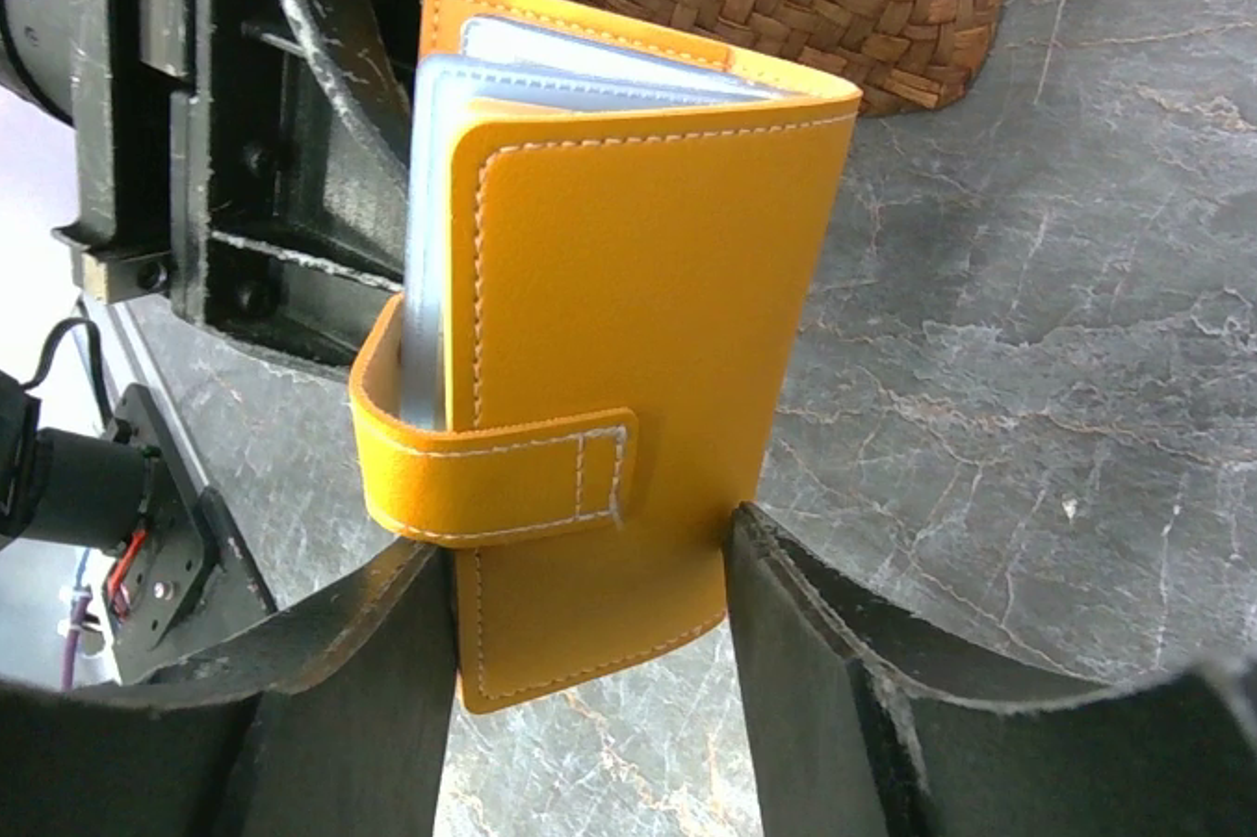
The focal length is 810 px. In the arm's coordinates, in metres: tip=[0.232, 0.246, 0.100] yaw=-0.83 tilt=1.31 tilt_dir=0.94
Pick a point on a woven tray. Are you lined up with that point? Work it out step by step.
Woven tray: at (788, 28)
Spot straight below the gripper: (596, 517)
Offset right in the picture: about 0.029 m
Offset up in the picture: about 0.141 m
Picture right, in the arm's axes = (cos(yaw), sin(yaw)) = (cos(-0.83), sin(-0.83)) = (0.675, -0.738)
Picture up, in the arm's axes = (-sin(yaw), cos(yaw)) = (0.738, 0.675)
Move = offset right * picture right + offset up * picture up = 0.029 * (0.675, -0.738) + 0.141 * (0.738, 0.675) = (0.124, 0.074) m
Target = tip + move = (0.232, 0.246) + (0.124, 0.074) = (0.356, 0.320) m
Distance to move = sqrt(0.124^2 + 0.074^2) = 0.144 m
Lined up (within 0.02 m)? 0.144 >= 0.02, so no
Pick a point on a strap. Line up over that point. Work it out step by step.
Strap: at (502, 476)
Spot straight below the gripper: (596, 517)
Offset right in the picture: about 0.015 m, after correcting for the viewing angle (in raw pixels, the point is left of the landing spot)
Offset up in the picture: about -0.004 m
Picture right, in the arm's axes = (cos(yaw), sin(yaw)) = (cos(-0.83), sin(-0.83)) = (0.675, -0.738)
Picture up, in the arm's axes = (-sin(yaw), cos(yaw)) = (0.738, 0.675)
Move = offset right * picture right + offset up * picture up = 0.015 * (0.675, -0.738) + (-0.004) * (0.738, 0.675) = (0.007, -0.014) m
Target = tip + move = (0.232, 0.246) + (0.007, -0.014) = (0.239, 0.232) m
Distance to move = sqrt(0.007^2 + (-0.014)^2) = 0.016 m
Lined up before the move (within 0.02 m)? 0.016 < 0.02, so yes
